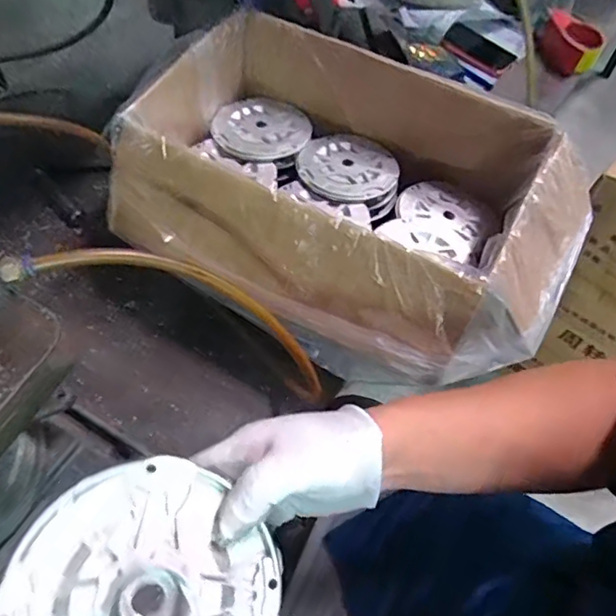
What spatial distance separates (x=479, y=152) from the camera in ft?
2.272

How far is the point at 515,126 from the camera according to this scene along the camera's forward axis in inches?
25.14

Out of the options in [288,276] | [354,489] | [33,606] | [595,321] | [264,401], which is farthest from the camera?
[595,321]

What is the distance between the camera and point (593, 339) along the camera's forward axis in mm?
1090

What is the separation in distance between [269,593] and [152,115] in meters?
0.543

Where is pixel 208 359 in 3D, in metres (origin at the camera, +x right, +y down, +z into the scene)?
(-0.129, 0.067, 0.704)

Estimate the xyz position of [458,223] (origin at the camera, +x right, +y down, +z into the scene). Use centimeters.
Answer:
(19.4, -10.9, 70.0)

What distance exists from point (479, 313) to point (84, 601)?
399 millimetres

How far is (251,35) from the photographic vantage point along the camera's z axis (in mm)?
732

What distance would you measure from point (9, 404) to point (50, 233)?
0.519 metres

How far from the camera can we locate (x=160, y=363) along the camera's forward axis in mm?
694

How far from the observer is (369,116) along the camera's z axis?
742mm

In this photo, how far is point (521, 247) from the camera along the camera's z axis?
547 millimetres

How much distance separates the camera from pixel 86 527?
0.278 metres

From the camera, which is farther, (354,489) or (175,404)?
(175,404)

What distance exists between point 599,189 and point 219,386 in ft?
2.310

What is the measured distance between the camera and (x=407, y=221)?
0.690 meters

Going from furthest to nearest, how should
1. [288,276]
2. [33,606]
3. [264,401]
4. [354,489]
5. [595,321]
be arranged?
[595,321]
[264,401]
[288,276]
[354,489]
[33,606]

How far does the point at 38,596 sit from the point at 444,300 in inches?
15.54

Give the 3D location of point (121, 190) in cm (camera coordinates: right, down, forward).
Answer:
(-21.4, -13.4, 62.1)

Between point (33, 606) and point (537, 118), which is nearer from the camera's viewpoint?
point (33, 606)

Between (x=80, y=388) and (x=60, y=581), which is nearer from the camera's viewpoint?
(x=60, y=581)

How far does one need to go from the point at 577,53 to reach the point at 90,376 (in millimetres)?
994
